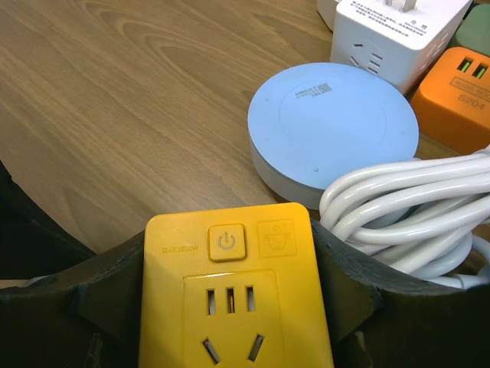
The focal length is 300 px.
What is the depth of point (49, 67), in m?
0.256
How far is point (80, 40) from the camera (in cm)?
26.2
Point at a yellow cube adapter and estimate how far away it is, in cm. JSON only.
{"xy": [232, 291], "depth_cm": 9.8}
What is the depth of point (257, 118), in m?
0.173
